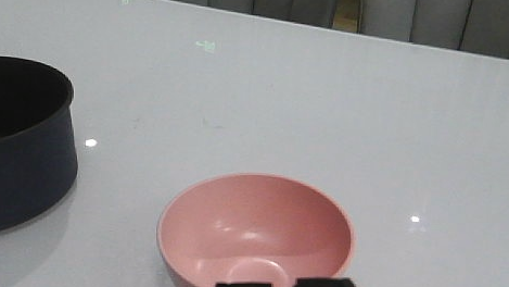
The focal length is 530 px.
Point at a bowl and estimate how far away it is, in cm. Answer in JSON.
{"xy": [239, 226], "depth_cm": 41.8}
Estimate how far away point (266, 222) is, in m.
0.421
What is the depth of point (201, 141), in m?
0.564
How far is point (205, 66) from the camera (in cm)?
73.2
